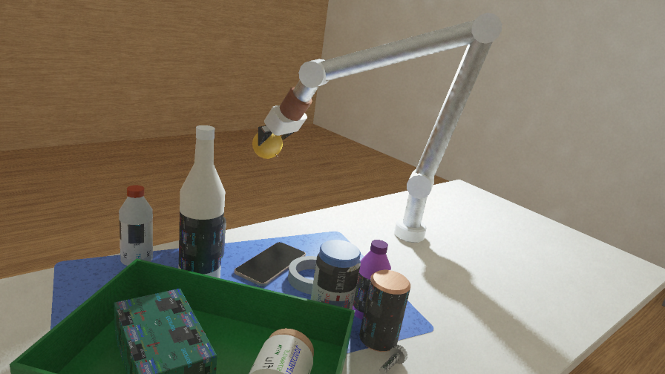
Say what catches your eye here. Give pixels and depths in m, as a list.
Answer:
- jar (336, 274): 0.738 m
- can (384, 310): 0.736 m
- bolt (395, 358): 0.735 m

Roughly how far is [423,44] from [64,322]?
82.4 centimetres

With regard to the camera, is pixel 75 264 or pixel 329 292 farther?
pixel 75 264

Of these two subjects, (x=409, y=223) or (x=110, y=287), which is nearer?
(x=110, y=287)

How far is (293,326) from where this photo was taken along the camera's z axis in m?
0.77

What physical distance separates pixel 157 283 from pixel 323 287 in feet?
0.94

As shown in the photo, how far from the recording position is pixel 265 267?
0.94m

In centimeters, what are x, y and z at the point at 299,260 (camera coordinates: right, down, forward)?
(-6.8, 15.2, 95.4)

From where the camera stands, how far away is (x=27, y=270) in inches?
88.00

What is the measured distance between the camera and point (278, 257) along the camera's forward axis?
98.6 cm

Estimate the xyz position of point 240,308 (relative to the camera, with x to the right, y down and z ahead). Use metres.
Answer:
(-0.155, 0.203, 0.778)

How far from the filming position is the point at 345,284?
749mm

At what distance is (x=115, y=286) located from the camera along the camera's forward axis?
0.73 m

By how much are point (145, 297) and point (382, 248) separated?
0.39m

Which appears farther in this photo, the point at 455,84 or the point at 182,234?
the point at 455,84

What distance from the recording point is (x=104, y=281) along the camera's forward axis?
84.0 cm

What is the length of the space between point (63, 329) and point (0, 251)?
2.17 metres

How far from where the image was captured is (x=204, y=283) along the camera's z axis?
30.48 inches
